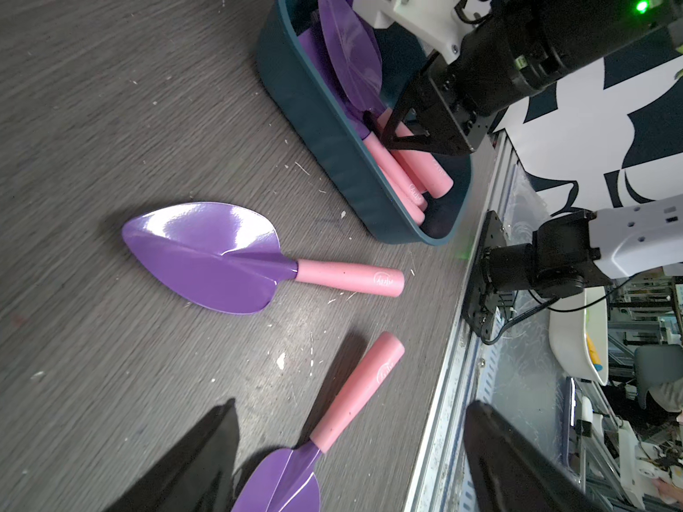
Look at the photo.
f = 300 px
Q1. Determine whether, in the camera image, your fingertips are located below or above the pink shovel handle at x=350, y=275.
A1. below

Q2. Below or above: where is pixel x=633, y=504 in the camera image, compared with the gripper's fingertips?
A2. below

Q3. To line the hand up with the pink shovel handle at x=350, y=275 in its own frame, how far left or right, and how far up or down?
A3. right 0.2 in / down 1.4 in

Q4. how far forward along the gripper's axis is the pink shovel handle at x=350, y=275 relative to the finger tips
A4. about 5.8 in

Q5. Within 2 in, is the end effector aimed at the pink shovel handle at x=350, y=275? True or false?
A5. true

